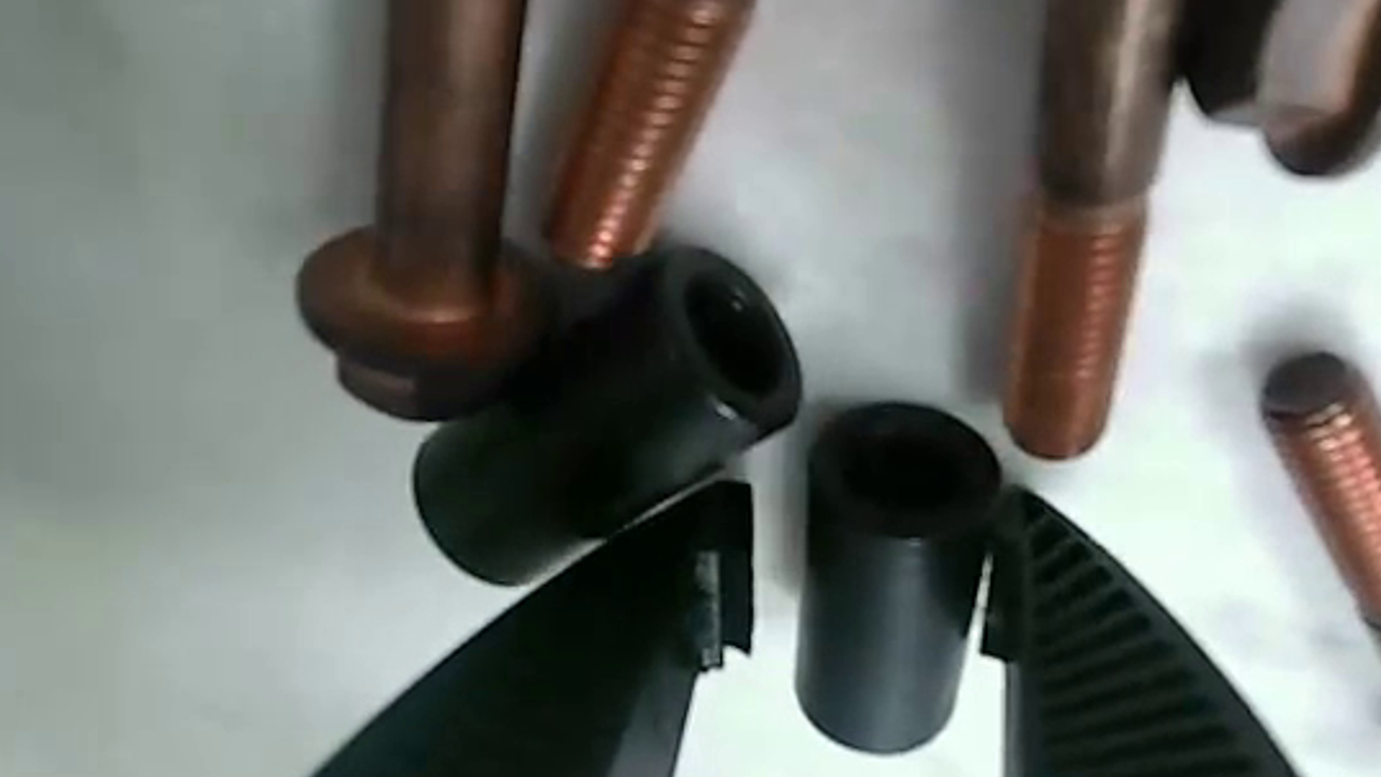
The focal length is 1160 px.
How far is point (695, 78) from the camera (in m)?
0.084
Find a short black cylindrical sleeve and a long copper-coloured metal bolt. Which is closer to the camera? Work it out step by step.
Short black cylindrical sleeve: pixel (898, 567), depth ≈ 11.0 cm
Long copper-coloured metal bolt: pixel (456, 29), depth ≈ 8.0 cm
Depths: 8.0 < 11.0
Closer to the camera: long copper-coloured metal bolt
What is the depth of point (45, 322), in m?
0.111
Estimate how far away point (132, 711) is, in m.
0.158
